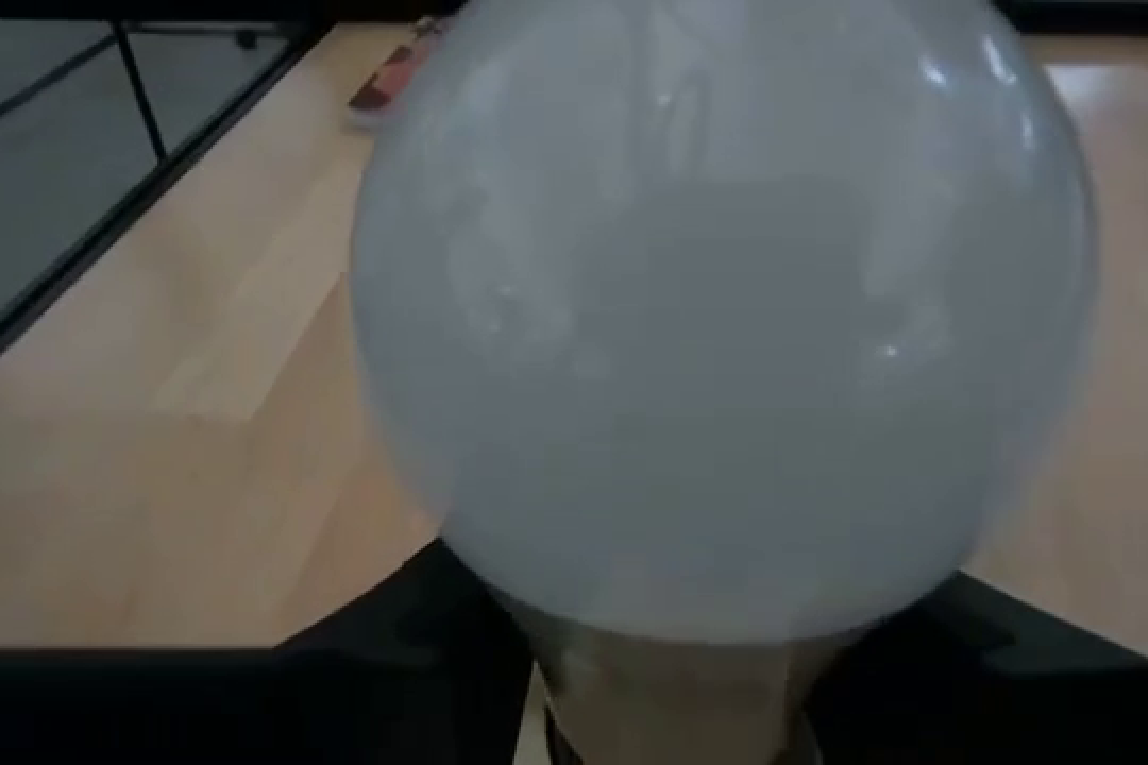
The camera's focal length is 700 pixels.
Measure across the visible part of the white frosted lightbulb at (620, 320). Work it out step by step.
Real size ≈ 6.1 cm
Opposite edges: (356, 320), (1087, 320)
Apparent size = 1087 - 356 = 731 px
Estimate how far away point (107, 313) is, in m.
0.287
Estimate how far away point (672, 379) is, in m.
0.051
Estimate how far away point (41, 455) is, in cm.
23.6
